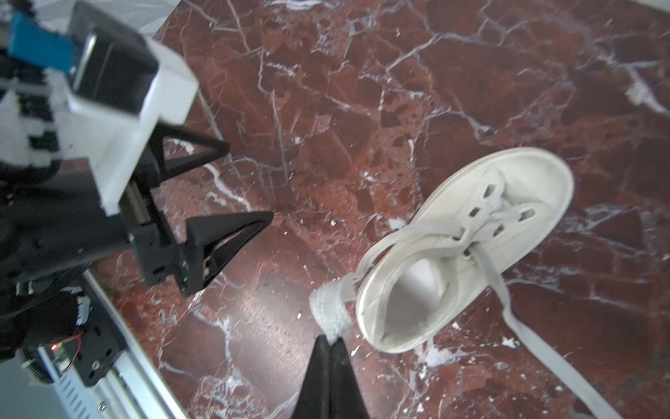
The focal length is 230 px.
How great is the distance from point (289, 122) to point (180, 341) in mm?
318

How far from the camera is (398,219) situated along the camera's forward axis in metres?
0.29

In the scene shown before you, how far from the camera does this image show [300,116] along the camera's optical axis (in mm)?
343

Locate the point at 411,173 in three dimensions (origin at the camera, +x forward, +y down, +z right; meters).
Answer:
(0.294, -0.044, 0.106)

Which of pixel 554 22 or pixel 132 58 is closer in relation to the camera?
pixel 132 58

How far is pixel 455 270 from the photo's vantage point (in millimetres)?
192

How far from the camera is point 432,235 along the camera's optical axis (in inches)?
7.94

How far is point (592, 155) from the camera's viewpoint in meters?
0.26

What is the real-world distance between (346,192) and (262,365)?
8.82 inches

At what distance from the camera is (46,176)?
134mm

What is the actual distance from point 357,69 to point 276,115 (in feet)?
0.44

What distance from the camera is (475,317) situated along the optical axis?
0.824 feet

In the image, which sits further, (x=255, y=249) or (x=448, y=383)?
(x=255, y=249)

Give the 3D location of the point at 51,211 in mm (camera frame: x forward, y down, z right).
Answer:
(134, 0, -156)

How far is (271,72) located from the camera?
369mm

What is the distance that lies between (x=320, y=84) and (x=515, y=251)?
0.30 m

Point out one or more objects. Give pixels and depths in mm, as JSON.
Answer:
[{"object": "cream thick-soled low-top sneaker", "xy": [508, 203], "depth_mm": 220}]

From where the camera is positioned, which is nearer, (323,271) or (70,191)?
(70,191)
